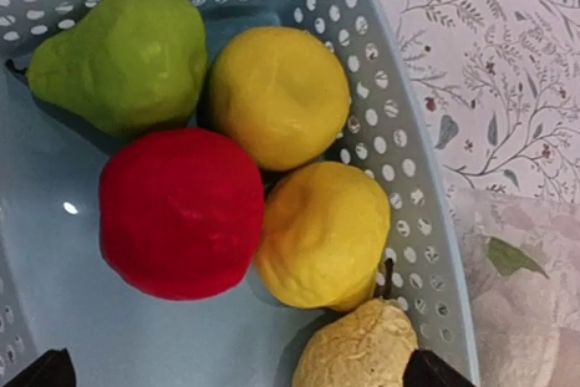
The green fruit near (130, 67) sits 124 millimeters from the gripper's fingertips.
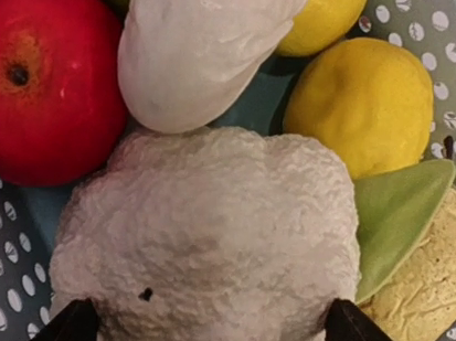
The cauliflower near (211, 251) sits 24 millimeters from the gripper's fingertips.
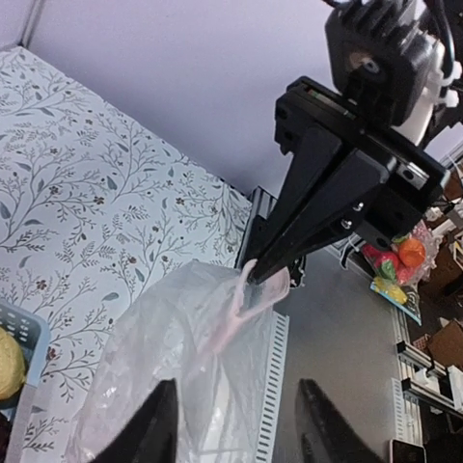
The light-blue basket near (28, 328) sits 268 millimeters from the gripper's fingertips.
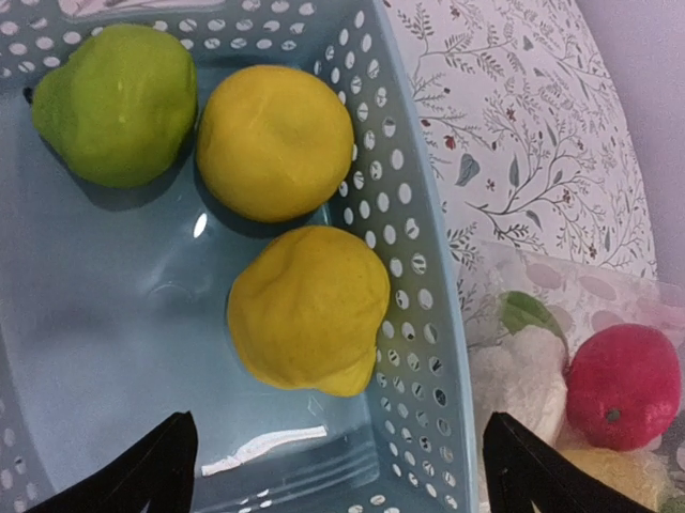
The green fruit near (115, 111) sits 132 millimeters from the gripper's fingertips.
